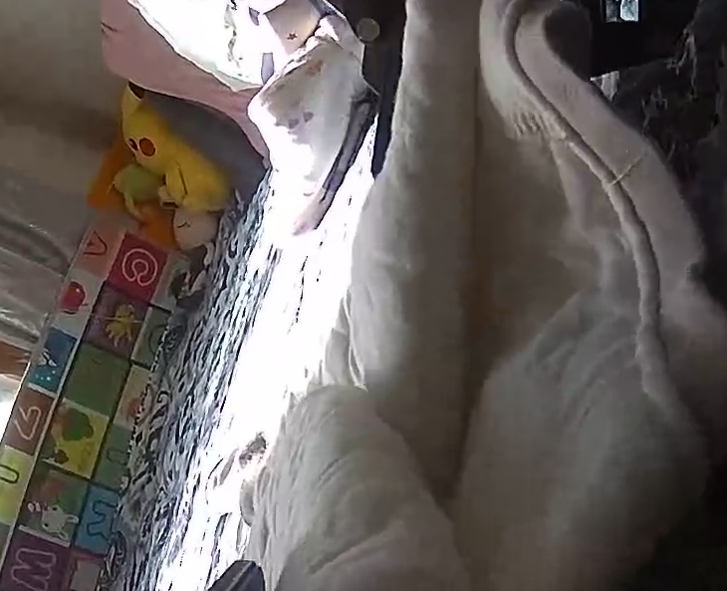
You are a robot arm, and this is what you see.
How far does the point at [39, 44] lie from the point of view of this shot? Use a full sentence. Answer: The scene depth at the point at [39, 44] is 187.2 cm.
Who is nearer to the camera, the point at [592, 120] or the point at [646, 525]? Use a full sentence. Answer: Comparing how far the point at [592, 120] and the point at [646, 525] are from the camera, the nearer is the point at [646, 525].
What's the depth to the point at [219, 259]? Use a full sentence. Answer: The depth of the point at [219, 259] is 187.9 cm.
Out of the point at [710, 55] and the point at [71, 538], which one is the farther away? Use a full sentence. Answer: Of the pair the point at [710, 55] and the point at [71, 538], the one farther out is the point at [71, 538].
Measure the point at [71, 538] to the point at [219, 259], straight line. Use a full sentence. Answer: The actual distance between the point at [71, 538] and the point at [219, 259] is close to 79.5 cm.
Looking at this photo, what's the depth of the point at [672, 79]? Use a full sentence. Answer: From where the picture was taken, the point at [672, 79] is about 19.0 cm away.
